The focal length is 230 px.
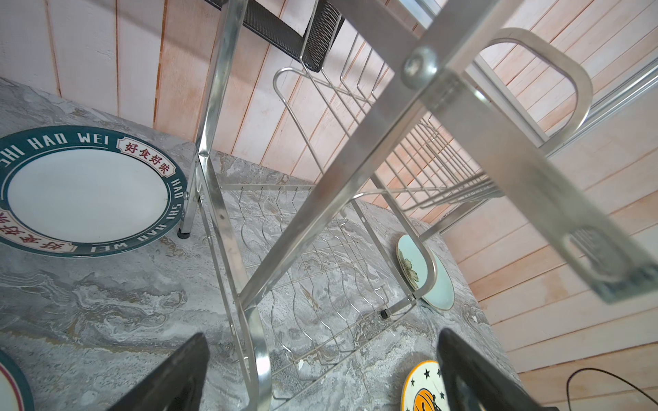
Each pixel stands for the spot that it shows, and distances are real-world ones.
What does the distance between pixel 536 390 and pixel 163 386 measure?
2.824 feet

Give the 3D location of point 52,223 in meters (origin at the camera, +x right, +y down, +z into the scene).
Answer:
(-0.304, 0.013, 0.258)

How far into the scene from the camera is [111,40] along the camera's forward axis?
319 mm

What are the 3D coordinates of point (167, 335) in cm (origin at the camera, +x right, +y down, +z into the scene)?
(-17.4, 13.1, 25.7)

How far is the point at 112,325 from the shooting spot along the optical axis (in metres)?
0.238

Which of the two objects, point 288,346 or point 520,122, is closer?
point 288,346

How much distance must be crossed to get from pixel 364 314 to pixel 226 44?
41.3cm

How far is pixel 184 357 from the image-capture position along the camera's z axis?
0.261 feet

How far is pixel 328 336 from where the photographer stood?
360mm

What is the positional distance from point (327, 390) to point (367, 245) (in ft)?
0.971

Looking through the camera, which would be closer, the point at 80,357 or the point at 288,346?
the point at 80,357

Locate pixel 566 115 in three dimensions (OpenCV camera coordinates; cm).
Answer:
(62.0, -22.5, 58.6)

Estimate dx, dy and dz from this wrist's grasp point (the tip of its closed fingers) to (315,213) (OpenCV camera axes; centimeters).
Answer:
(-0.4, -4.9, 1.1)

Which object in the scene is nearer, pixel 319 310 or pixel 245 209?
pixel 319 310

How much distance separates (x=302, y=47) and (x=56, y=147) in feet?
1.106

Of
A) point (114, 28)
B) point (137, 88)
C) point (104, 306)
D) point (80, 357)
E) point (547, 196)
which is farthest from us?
point (137, 88)

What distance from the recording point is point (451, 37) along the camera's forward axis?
0.212 ft

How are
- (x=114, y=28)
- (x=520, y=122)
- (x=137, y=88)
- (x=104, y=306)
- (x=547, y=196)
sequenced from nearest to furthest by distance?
(x=547, y=196), (x=104, y=306), (x=114, y=28), (x=137, y=88), (x=520, y=122)

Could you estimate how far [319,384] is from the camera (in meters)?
0.313

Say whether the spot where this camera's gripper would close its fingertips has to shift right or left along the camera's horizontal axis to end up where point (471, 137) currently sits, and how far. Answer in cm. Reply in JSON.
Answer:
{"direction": "right", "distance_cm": 4.4}

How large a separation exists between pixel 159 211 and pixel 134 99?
0.191 meters

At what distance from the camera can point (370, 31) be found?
0.090m

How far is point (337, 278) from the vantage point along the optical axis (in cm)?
43.6

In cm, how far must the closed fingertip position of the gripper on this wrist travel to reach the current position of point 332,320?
31.0

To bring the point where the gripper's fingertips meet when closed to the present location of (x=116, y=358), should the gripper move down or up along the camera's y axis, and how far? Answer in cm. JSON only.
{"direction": "down", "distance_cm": 8.6}

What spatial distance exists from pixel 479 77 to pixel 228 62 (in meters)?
0.466

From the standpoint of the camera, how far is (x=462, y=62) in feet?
0.218
